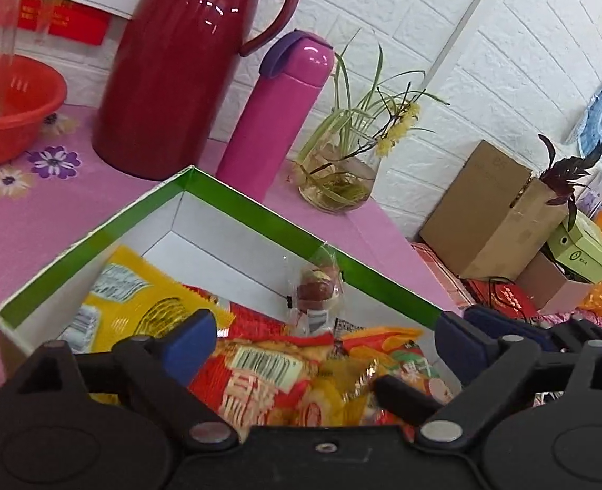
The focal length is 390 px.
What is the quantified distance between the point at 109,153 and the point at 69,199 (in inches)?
3.34

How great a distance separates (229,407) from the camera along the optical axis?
169mm

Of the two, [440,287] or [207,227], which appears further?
[440,287]

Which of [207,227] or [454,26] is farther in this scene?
[454,26]

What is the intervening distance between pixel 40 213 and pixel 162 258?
0.117 m

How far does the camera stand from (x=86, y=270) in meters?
0.209

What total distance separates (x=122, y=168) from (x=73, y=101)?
15.3 centimetres

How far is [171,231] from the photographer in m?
0.336

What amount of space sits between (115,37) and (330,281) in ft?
1.244

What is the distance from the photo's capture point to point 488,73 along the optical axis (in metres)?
0.603

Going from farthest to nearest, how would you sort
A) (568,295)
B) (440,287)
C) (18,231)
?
(568,295) → (440,287) → (18,231)

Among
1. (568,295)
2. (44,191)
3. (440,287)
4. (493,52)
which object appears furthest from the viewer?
(568,295)

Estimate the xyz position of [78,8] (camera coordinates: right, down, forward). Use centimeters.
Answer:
(-25.9, -26.1, 33.1)

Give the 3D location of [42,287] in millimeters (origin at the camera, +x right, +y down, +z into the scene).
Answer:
(-131, 23, 166)

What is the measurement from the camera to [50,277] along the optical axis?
0.171 meters

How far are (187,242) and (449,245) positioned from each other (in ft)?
1.916

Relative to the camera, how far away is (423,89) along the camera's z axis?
0.580 metres

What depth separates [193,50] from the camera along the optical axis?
334mm

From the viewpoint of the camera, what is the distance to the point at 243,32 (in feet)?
1.156

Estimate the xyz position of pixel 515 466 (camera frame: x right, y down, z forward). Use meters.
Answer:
(0.032, 0.035, 0.047)

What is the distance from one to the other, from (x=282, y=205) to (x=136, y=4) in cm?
30.3

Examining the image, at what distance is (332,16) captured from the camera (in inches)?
18.17

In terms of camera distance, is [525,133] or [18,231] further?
[525,133]
